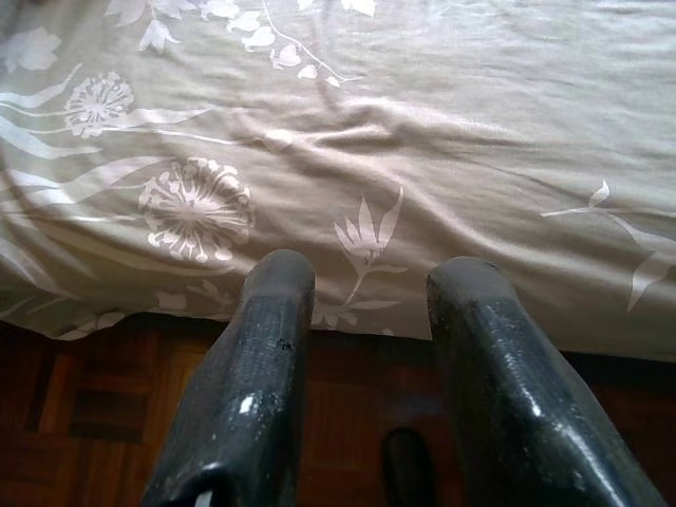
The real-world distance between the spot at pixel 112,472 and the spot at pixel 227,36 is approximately 28.4 inches.
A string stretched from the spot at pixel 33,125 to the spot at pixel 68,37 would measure 3.3 inches.
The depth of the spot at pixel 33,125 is 12.7 inches.
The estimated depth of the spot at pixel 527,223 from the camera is 11.2 inches.
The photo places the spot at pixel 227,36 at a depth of 13.1 inches.
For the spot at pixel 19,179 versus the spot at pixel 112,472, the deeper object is the spot at pixel 112,472.
